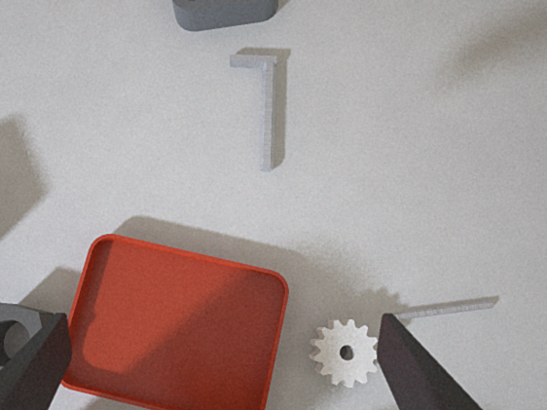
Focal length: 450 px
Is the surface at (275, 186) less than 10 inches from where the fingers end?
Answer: Yes.
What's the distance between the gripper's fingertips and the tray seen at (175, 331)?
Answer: 12.8 centimeters.
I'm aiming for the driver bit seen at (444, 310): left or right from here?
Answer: Right.
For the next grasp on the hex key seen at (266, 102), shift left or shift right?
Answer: Right.
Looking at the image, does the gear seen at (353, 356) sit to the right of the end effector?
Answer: Yes.
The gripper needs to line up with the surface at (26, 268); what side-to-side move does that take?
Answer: Left: 11.8 centimeters.
